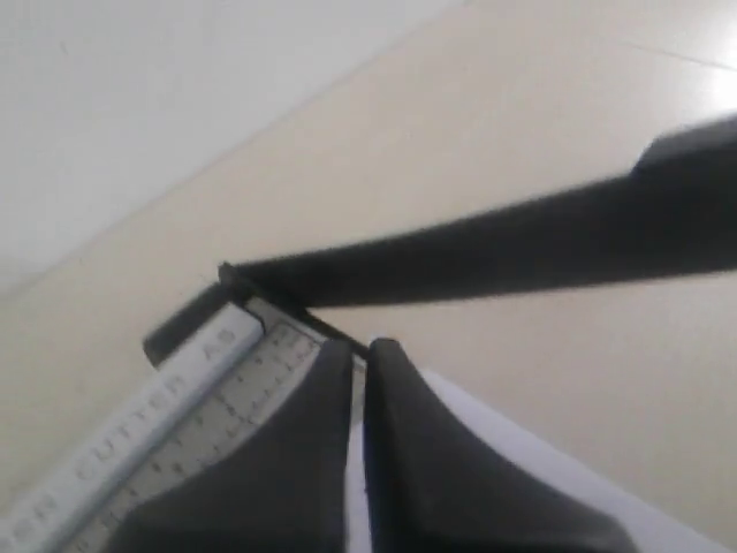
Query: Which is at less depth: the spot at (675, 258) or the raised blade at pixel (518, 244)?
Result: the spot at (675, 258)
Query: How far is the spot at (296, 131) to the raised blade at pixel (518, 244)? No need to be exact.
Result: 29 centimeters
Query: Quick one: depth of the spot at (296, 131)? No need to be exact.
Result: 41 centimeters
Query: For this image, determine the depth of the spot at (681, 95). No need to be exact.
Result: 41 centimeters
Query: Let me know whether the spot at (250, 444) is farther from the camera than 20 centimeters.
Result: no
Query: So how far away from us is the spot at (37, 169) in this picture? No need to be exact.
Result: 29 centimeters
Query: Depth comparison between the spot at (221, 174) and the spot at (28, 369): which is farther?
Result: the spot at (221, 174)
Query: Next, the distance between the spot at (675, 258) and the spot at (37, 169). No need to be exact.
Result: 29 centimeters
